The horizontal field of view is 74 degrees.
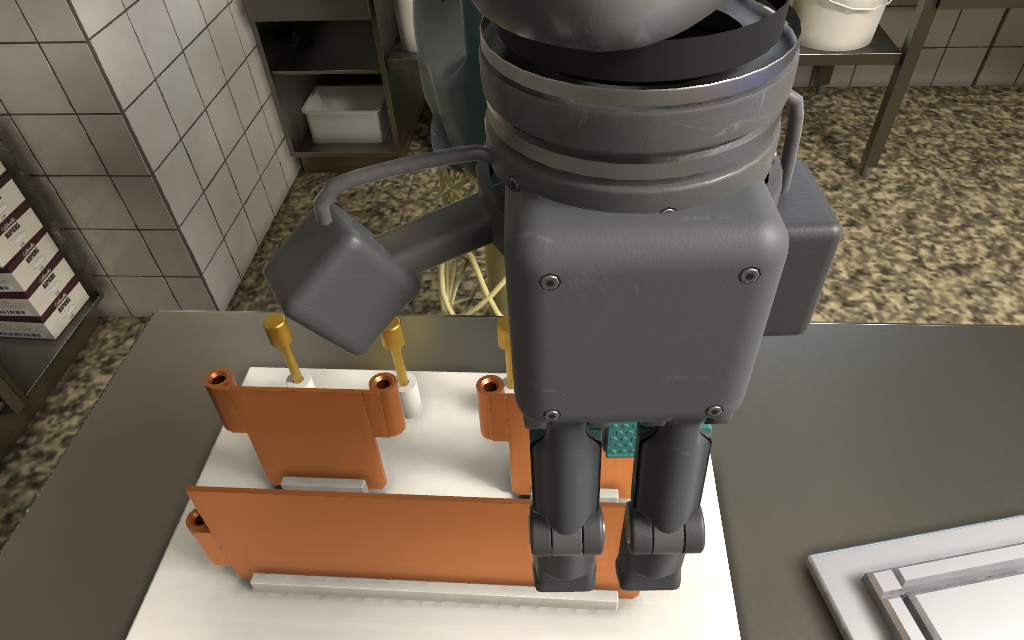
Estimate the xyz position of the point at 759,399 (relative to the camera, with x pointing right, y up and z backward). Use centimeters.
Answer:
(16.9, -5.4, -46.2)

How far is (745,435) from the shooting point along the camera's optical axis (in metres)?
0.44

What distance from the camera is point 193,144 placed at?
1.68m

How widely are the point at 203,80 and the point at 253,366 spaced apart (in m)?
1.50

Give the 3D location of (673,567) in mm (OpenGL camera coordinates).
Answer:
(53, -82, -224)

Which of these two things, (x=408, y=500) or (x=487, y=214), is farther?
(x=408, y=500)

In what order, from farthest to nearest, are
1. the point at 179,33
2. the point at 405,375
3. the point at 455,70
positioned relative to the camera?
the point at 179,33
the point at 455,70
the point at 405,375

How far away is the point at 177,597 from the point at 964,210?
2.31 m

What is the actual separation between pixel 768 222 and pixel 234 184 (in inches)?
77.96

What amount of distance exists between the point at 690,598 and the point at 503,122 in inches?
12.03

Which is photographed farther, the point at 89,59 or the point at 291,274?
the point at 89,59

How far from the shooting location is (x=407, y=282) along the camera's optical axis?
0.15 metres

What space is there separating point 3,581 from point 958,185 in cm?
248.8

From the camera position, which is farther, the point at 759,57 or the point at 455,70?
the point at 455,70

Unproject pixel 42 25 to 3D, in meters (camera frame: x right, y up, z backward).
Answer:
(-0.891, 0.559, -1.284)

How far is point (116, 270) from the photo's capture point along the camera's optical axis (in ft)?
5.66

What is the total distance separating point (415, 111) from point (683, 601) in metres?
2.29

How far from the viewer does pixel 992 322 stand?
5.577 ft

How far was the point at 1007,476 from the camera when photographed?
0.41 m

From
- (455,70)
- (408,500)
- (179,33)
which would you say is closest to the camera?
(408,500)

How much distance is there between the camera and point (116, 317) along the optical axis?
185.2 centimetres

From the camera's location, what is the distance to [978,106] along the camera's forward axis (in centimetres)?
246.2

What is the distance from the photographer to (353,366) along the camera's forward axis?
499 mm
